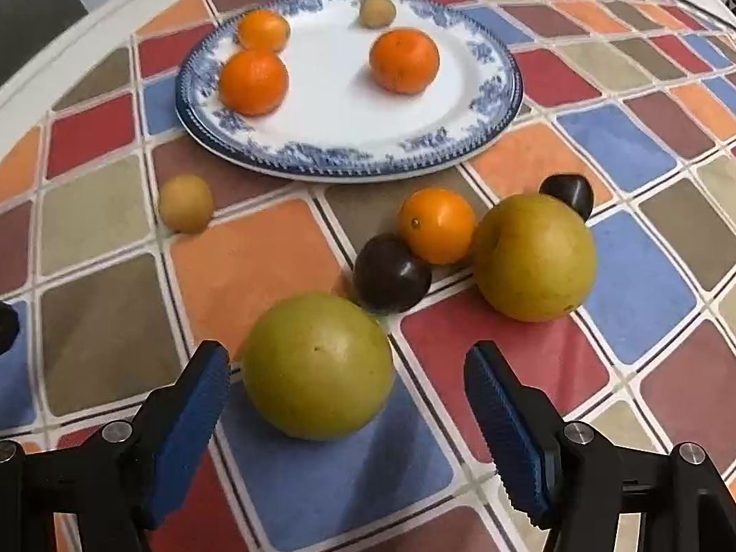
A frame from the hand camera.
Q1. The large round yellow-green fruit at column 315, row 359 — how wide is it in reality in millimetres?
A1. ~45 millimetres

Q2. How far from the large round yellow-green fruit at column 315, row 359 is the small tan fruit at column 185, row 197 in millimetres?
A2. ~101 millimetres

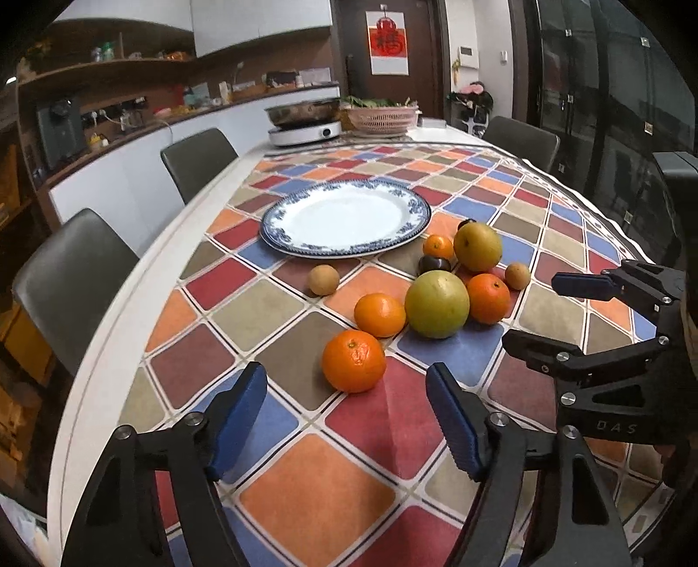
Q3. The orange fruit at column 354, row 357 — how wide is it in reality in millimetres?
A3. ~39 millimetres

Q4. How far from the big green pomelo at column 437, row 302 is the plate at column 333, row 219 in millimetres?
A4. ~208 millimetres

